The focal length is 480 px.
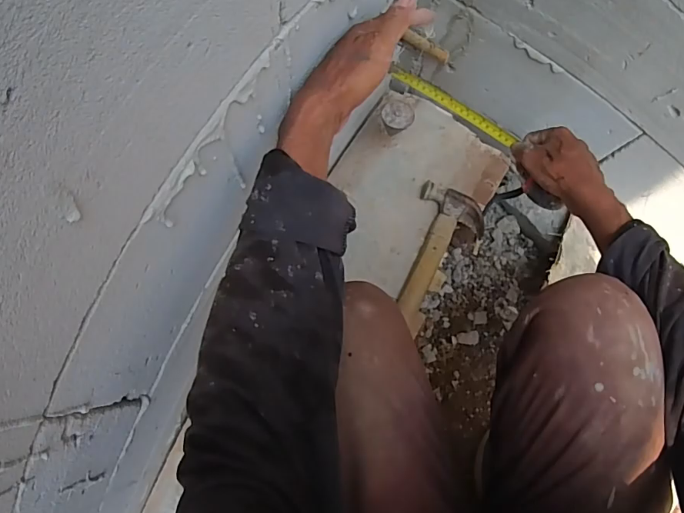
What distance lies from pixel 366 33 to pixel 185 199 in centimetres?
19.7

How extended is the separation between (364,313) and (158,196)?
0.599 feet

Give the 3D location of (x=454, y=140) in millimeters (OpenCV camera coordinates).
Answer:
(187, -204, 787)

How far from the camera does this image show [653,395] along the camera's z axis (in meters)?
0.30

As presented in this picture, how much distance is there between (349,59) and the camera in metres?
0.36

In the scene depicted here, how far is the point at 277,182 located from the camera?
332 mm

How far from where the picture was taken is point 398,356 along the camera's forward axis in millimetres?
368

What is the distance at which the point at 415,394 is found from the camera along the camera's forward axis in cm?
36.2

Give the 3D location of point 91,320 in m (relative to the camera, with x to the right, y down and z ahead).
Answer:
(-0.157, 0.033, 0.263)

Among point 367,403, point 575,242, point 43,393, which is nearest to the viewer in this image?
point 43,393

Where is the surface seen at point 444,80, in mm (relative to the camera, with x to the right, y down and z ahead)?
(157, -293, 726)

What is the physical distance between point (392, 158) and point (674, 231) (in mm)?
510

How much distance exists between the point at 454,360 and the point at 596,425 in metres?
0.42

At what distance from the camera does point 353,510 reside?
0.32m

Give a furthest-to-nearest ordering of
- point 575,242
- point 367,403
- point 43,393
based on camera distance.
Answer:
point 575,242, point 367,403, point 43,393

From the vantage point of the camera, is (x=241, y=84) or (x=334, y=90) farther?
(x=334, y=90)

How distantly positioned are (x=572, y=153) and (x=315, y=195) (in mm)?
295

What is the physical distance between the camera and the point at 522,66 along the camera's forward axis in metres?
0.60

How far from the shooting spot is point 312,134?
0.36 m

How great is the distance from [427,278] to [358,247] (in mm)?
119

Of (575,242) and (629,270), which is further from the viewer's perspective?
(575,242)

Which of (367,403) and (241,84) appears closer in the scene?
(241,84)

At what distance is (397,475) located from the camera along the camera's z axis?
1.090ft
